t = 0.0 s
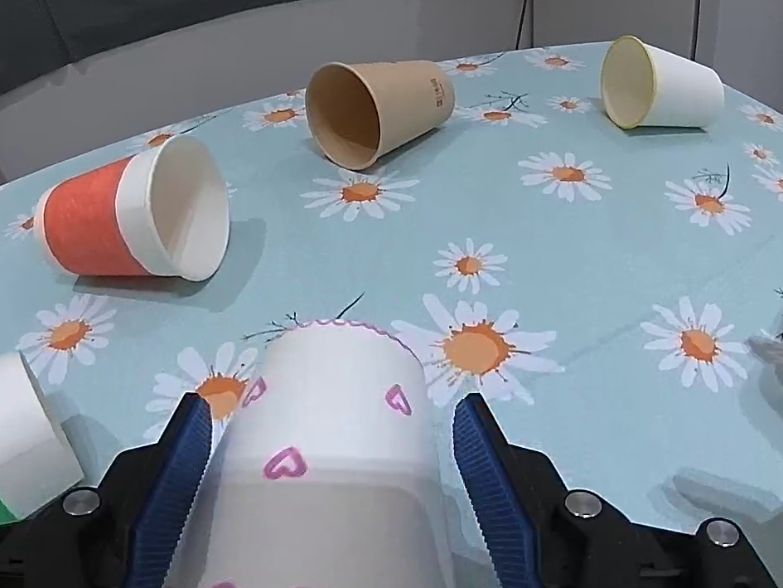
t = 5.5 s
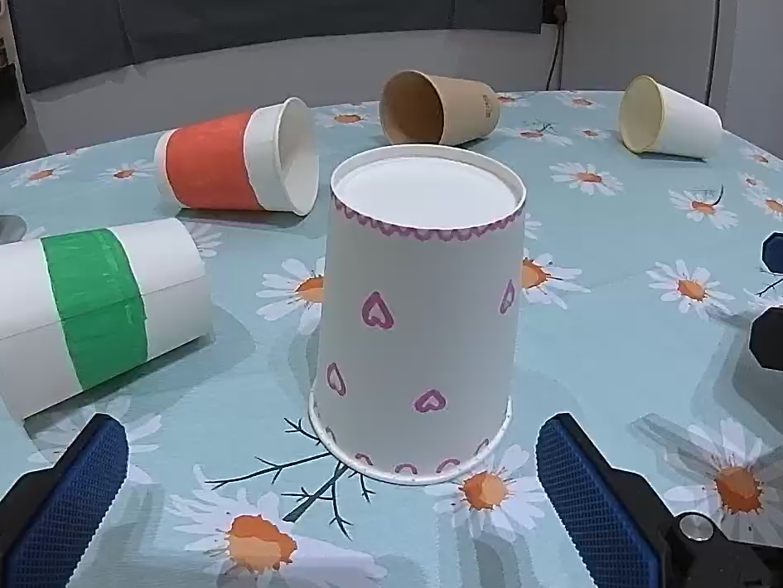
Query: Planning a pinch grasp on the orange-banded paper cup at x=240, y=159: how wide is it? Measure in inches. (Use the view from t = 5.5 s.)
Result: Around 2.3in.
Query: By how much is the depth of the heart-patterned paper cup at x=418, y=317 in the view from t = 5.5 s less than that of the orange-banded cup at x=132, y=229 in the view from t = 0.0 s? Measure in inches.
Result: 3.3in.
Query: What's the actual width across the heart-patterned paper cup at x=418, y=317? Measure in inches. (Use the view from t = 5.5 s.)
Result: Around 2.2in.
